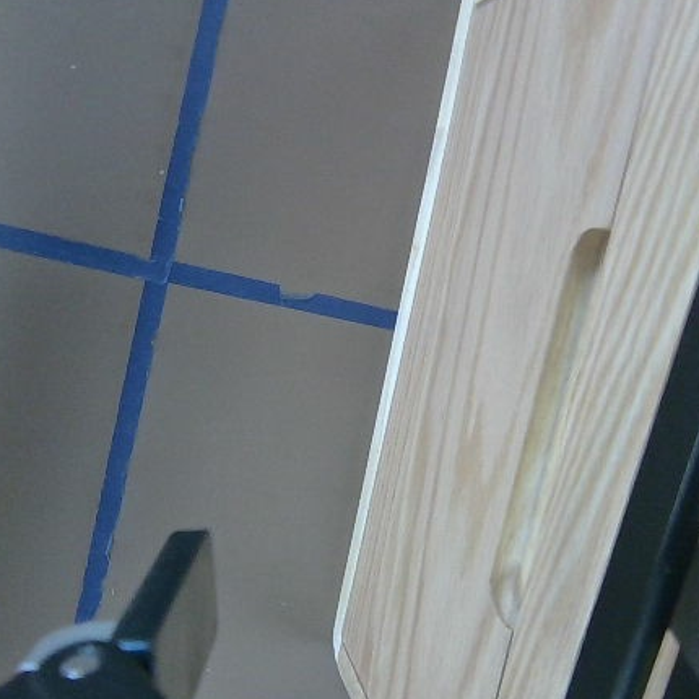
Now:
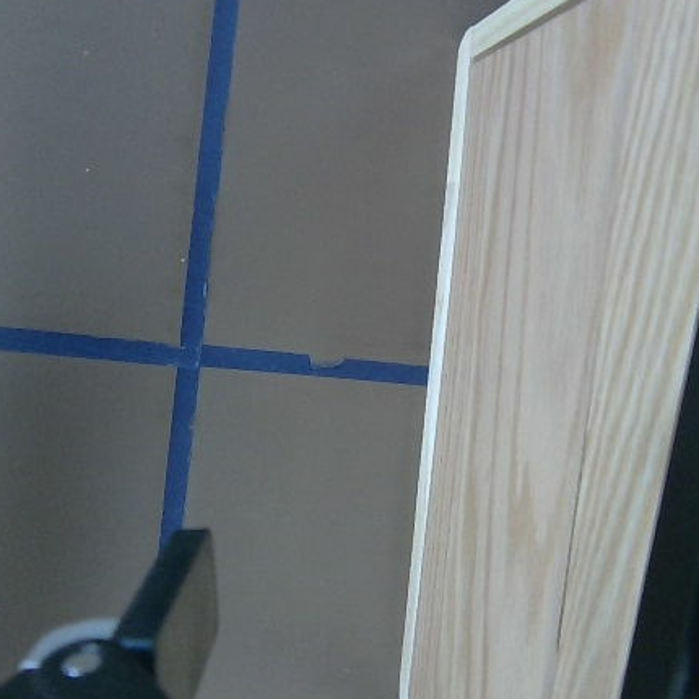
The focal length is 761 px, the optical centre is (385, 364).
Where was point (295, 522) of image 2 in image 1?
[248, 450]
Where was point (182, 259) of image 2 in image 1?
[161, 171]
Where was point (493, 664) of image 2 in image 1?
[427, 599]
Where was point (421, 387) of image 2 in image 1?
[388, 331]
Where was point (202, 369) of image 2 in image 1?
[170, 286]
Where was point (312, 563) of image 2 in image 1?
[261, 493]
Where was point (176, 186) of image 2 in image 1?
[162, 95]
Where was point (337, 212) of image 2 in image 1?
[322, 143]
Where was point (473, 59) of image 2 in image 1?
[476, 5]
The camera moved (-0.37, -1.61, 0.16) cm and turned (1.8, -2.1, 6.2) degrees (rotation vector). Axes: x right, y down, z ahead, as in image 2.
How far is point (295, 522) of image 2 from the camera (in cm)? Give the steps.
Same point in image 1: (248, 450)
Lens distortion: small
With the camera's turn undone = (248, 450) rotated by (-1.8, 2.1, -6.2) degrees = (287, 487)
Disparity in y = 487 − 522 = -35 px
Pixels from centre = 487 − 364 = 123 px
Depth = (focal length × move down − pixels from centre × move ahead) / disparity = (761 × (-1.61) − 123 × 0.16) / (-35) = (-1225.21 − 19.68) / (-35) = -1244.89 / (-35) = 35.6 cm
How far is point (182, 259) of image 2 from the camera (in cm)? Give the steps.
Same point in image 1: (161, 171)
Lens distortion: small
With the camera's turn undone = (161, 171) rotated by (-1.8, 2.1, -6.2) degrees = (175, 221)
Disparity in y = 221 − 259 = -38 px
Pixels from centre = 221 − 364 = -143 px
Depth = (focal length × move down − pixels from centre × move ahead) / disparity = (761 × (-1.61) − (-143) × 0.16) / (-38) = (-1225.21 − (-22.88)) / (-38) = -1202.33 / (-38) = 31.6 cm
